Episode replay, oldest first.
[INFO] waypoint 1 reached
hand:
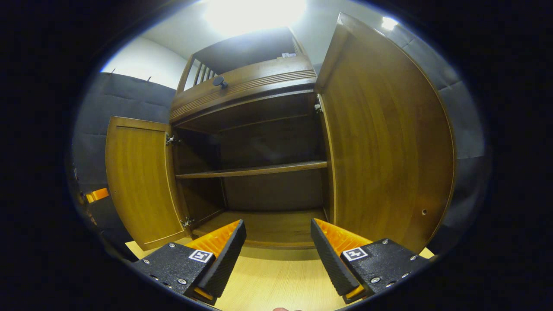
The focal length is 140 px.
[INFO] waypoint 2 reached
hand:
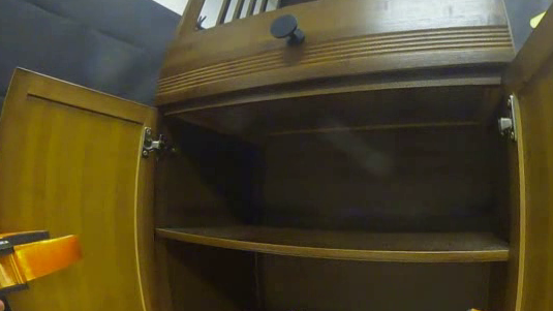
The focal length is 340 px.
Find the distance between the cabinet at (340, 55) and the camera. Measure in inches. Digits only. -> 14.6
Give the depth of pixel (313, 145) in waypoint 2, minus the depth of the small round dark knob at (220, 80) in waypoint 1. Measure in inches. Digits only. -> 15.3
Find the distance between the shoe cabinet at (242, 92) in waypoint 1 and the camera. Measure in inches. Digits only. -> 12.8
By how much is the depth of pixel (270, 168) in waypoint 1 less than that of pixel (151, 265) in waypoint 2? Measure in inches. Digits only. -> 6.7
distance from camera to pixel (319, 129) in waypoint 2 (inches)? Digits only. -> 24.8
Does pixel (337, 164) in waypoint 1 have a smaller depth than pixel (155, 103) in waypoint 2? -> Yes.
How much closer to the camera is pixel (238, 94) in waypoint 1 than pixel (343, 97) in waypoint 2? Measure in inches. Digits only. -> 2.7
